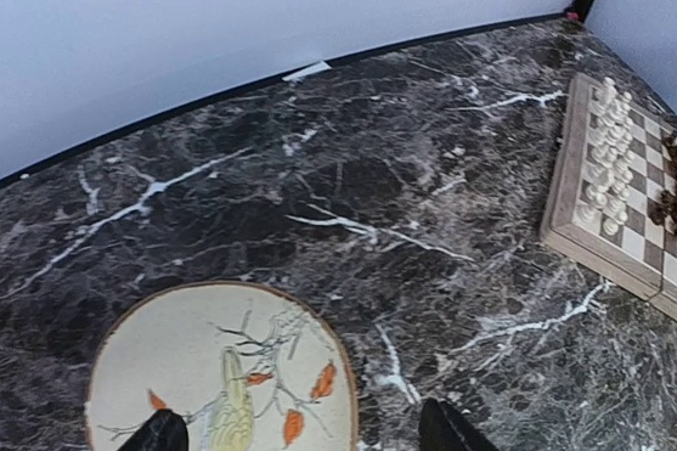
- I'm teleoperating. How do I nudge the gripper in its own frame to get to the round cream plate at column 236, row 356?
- Left by 0.047 m, down by 0.136 m and forward by 0.163 m
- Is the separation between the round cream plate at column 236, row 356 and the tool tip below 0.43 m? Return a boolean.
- True
